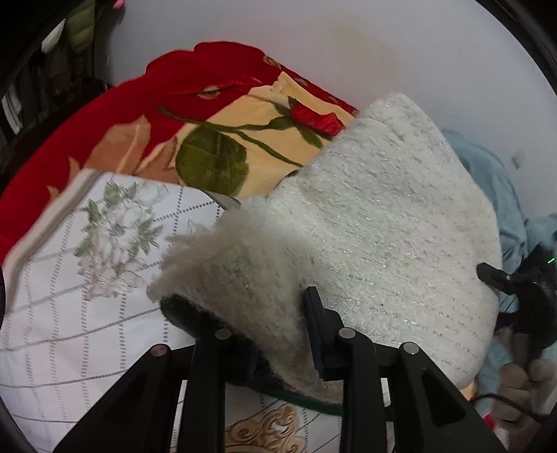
In three-dimensional space, how far apart are the spot at pixel (113,285) and the spot at pixel (232,89)? Answer: around 508 mm
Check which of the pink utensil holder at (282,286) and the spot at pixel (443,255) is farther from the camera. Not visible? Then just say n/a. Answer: n/a
Need depth of the red rose blanket at (216,115) from the camera. Not visible? Then just say n/a. Answer: around 393 mm
How far is the spot at pixel (337,376) from me, looking through this camera? Answer: around 61 mm
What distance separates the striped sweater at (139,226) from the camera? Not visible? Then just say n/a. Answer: n/a
